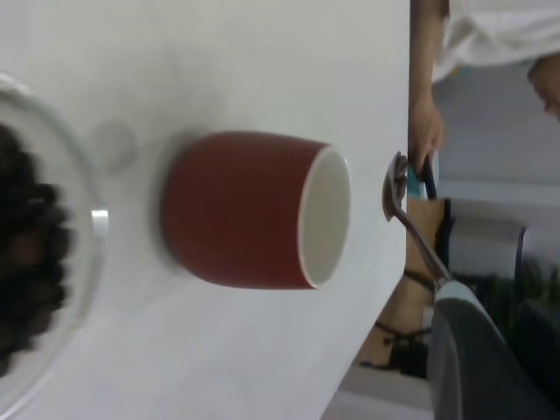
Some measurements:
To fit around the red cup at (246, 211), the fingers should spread 11.2 cm.
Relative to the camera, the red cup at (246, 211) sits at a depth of 27.2 cm.
